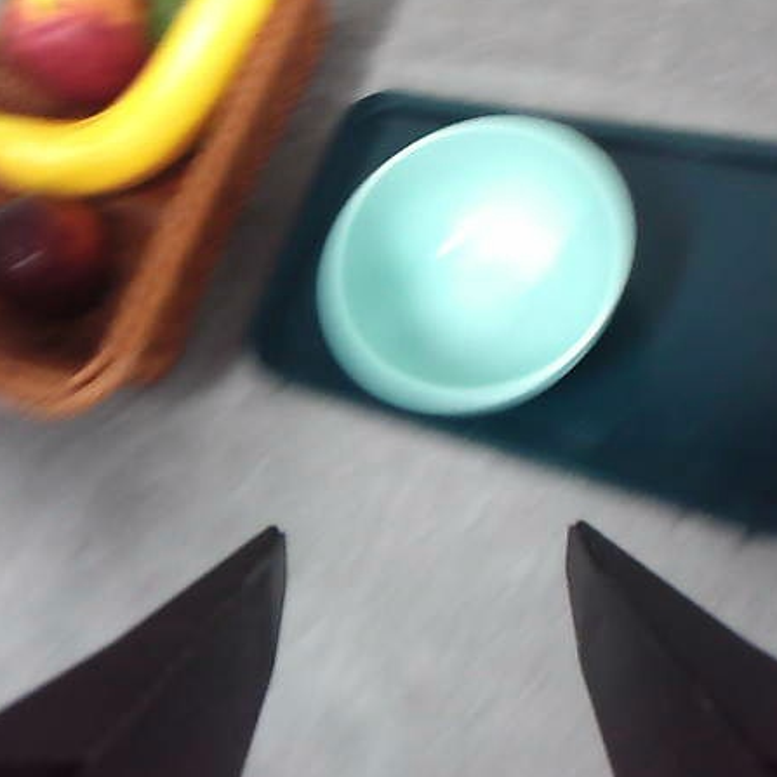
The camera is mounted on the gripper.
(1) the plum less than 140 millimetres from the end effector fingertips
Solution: No.
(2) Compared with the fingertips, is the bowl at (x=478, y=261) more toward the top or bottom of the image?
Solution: Top.
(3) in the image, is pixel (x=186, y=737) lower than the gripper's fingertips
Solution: Yes.
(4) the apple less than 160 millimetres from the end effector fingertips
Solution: No.
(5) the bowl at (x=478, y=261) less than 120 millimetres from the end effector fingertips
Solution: No.
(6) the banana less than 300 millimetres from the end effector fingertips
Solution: No.
